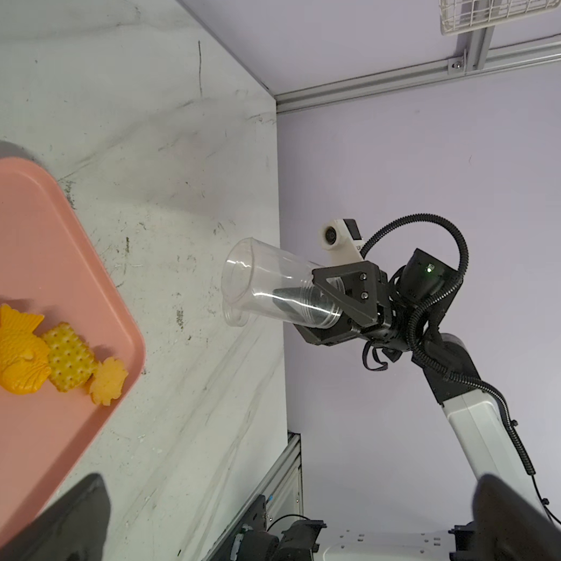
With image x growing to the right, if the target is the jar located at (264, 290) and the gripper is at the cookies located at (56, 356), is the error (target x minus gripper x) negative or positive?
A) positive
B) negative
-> A
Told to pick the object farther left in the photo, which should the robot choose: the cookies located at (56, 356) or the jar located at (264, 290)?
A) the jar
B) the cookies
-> B
